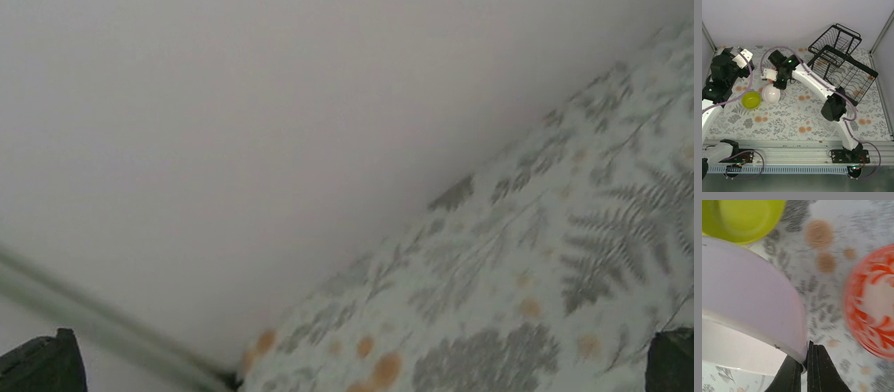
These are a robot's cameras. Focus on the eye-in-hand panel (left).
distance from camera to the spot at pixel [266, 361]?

65.8 centimetres

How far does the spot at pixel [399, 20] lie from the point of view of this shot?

50.3 centimetres

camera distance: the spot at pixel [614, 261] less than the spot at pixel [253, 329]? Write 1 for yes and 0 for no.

1

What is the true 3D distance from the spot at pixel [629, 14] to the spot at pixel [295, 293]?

44.0 centimetres

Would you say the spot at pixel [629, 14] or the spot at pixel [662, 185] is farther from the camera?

the spot at pixel [629, 14]

